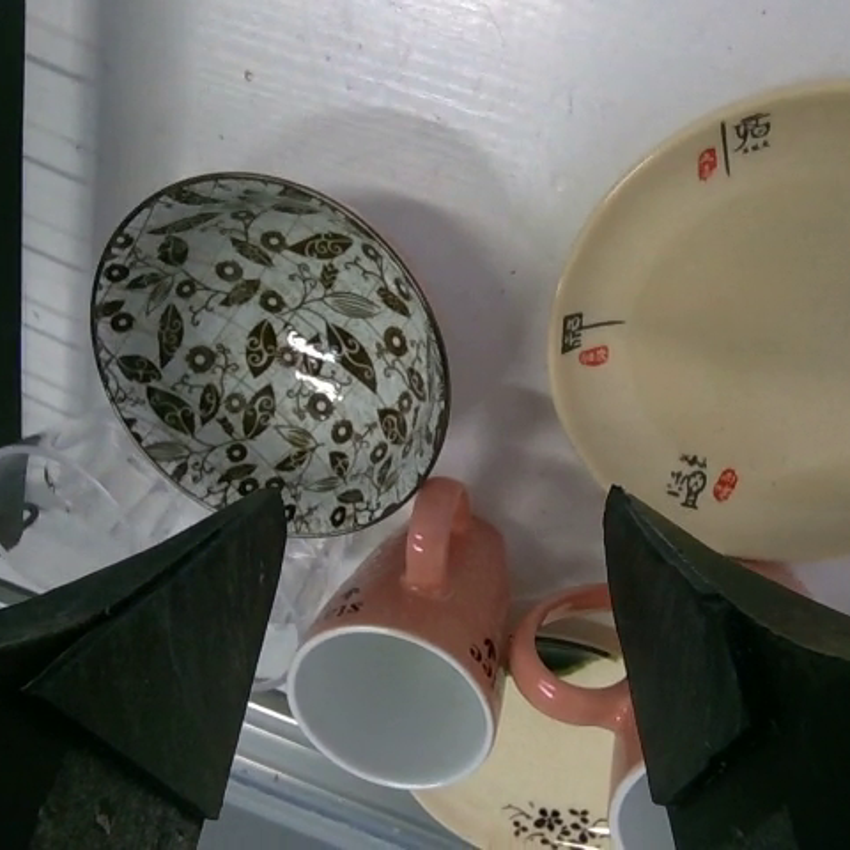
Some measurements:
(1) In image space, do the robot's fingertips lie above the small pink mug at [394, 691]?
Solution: Yes.
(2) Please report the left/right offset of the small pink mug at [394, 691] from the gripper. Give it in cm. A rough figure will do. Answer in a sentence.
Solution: To line the gripper up with the small pink mug at [394, 691], it needs to move 2 centimetres to the left.
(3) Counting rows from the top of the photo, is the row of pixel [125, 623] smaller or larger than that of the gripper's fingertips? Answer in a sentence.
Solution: The row number is larger for pixel [125, 623].
